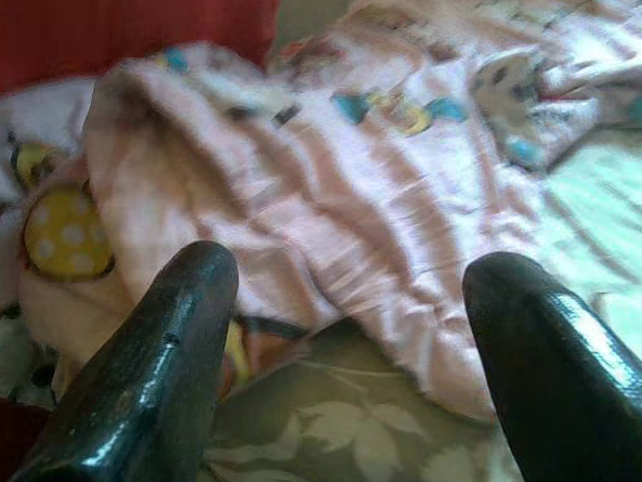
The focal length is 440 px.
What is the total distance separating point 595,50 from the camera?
795 millimetres

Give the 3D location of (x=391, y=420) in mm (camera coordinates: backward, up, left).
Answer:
(-290, -120, -47)

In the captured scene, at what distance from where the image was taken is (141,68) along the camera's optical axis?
11.30 inches

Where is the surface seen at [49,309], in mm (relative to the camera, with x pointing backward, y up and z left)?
(-276, -44, 175)

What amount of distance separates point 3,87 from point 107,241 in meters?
0.19

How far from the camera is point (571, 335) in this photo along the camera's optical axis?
6.6 cm

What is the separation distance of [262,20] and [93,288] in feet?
1.81

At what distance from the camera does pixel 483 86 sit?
51.2 centimetres

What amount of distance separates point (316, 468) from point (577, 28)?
3.206 ft

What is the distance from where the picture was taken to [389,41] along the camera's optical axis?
0.74m

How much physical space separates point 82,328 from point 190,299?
0.24m

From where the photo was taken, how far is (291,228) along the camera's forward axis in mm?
298

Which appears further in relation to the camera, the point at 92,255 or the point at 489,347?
the point at 92,255

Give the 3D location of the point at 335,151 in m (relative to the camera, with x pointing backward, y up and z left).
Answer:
(-0.347, 0.071, -0.010)

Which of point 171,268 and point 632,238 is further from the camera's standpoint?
point 632,238

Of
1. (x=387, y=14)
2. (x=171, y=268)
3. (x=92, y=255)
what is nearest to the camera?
(x=171, y=268)

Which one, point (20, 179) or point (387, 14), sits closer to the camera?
point (20, 179)

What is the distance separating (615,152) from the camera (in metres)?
0.55

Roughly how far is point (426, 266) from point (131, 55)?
0.39m

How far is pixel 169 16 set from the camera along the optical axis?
0.48 meters

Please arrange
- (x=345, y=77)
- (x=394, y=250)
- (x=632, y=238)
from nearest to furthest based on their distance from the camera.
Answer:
1. (x=394, y=250)
2. (x=632, y=238)
3. (x=345, y=77)

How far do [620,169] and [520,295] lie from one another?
550 mm

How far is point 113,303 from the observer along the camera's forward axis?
0.875 ft
